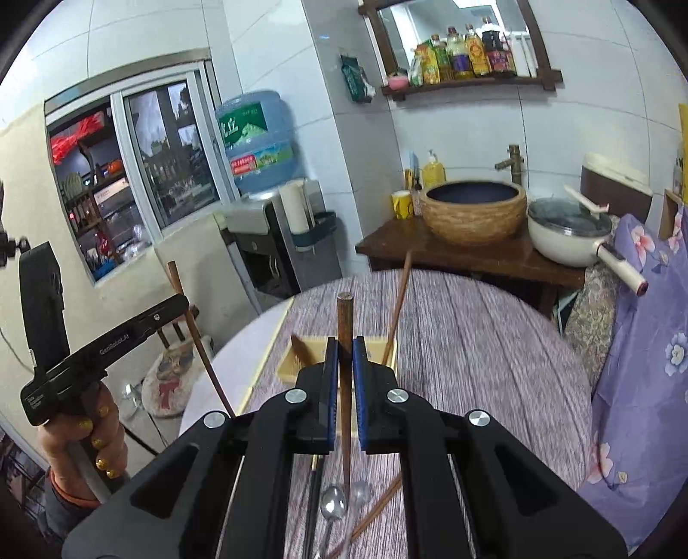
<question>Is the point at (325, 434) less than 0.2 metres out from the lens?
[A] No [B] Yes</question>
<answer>[B] Yes</answer>
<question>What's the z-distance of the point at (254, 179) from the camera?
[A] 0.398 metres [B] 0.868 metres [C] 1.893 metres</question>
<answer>[B] 0.868 metres</answer>
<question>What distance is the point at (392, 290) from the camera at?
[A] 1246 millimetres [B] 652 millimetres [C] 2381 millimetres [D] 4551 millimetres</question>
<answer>[B] 652 millimetres</answer>
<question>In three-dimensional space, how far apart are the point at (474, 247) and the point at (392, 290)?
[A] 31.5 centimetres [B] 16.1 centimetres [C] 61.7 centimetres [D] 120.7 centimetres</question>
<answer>[A] 31.5 centimetres</answer>
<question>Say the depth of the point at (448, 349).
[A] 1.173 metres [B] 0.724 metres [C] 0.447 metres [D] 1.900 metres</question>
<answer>[C] 0.447 metres</answer>
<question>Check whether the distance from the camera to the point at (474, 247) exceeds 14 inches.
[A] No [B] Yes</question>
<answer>[B] Yes</answer>
